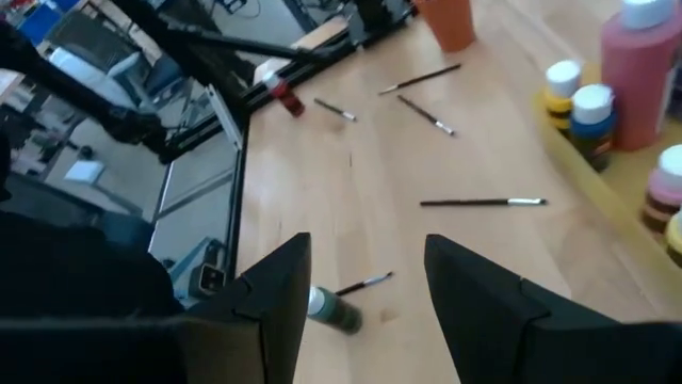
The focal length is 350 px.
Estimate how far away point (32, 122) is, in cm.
335.5
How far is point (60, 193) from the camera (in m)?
1.577
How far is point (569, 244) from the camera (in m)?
0.332
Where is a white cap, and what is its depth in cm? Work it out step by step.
Pixel: (593, 97)
Opposite edges: (593, 84), (593, 123)
Apparent size = 123 − 84 = 39 px
Actual size ≈ 3.2 cm
Depth = focal length × actual size ÷ apparent size = 350 × 3.2 ÷ 39 = 28.7 cm
